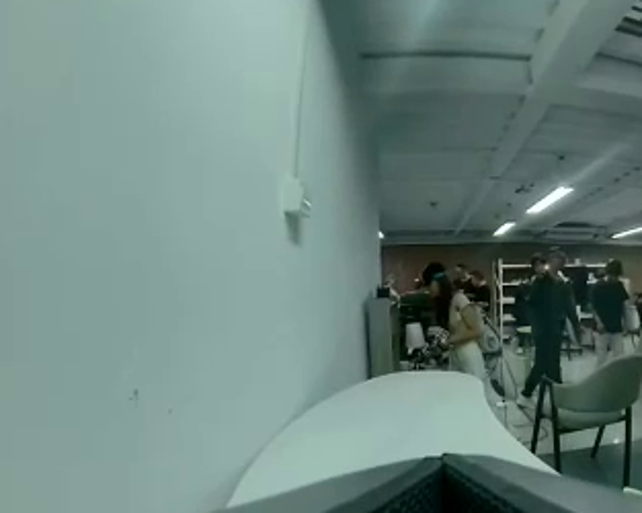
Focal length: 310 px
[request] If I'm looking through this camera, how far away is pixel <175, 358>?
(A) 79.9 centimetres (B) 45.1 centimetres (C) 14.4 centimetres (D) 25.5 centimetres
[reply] B
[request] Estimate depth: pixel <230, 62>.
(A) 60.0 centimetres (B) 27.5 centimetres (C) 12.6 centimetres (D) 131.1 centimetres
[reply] A
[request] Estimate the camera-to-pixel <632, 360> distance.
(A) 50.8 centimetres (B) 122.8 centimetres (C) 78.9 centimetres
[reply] C
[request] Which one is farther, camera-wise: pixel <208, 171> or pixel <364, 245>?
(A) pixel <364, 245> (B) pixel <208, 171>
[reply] A
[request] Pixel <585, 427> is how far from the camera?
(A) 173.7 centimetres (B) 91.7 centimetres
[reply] B
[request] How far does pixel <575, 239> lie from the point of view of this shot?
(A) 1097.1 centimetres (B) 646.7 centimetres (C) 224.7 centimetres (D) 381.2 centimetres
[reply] D
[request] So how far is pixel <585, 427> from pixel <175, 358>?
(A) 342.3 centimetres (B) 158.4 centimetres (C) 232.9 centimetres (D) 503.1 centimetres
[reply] B
